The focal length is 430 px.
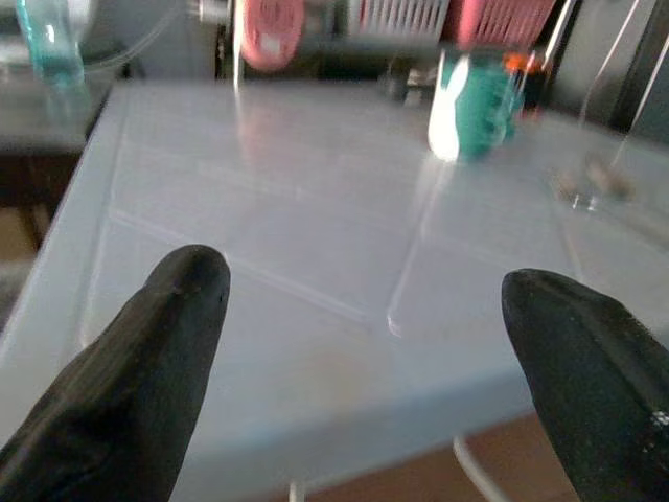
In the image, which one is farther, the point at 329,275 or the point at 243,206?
the point at 243,206

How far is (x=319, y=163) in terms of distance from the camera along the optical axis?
0.42m

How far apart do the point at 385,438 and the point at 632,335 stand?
138 millimetres

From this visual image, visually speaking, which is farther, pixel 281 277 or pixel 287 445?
pixel 281 277

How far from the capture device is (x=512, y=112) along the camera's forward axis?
43.0 cm

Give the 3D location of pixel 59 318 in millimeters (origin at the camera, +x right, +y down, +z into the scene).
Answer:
(-133, 34, 200)

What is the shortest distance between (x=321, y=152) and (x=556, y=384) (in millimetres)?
404

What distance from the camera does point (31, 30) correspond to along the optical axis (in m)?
0.61

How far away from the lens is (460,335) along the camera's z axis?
0.22m

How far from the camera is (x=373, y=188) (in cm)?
37.8

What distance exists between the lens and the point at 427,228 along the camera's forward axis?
31.9 centimetres

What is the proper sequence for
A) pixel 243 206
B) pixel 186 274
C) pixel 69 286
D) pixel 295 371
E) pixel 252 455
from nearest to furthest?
1. pixel 186 274
2. pixel 252 455
3. pixel 295 371
4. pixel 69 286
5. pixel 243 206

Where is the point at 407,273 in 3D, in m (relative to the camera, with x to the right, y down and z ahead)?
(0.043, 0.017, 0.261)

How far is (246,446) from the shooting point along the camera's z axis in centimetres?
15.2

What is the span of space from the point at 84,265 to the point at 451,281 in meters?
0.22

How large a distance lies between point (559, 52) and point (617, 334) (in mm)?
1162

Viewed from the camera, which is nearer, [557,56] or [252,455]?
[252,455]

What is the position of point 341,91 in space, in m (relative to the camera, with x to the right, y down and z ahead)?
(0.006, -0.285, 0.775)

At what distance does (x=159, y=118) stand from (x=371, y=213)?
1.158 feet

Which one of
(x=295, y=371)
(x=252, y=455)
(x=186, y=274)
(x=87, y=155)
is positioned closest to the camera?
(x=186, y=274)

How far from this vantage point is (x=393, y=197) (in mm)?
366

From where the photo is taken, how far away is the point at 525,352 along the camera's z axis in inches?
3.54

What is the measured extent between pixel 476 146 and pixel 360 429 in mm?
360
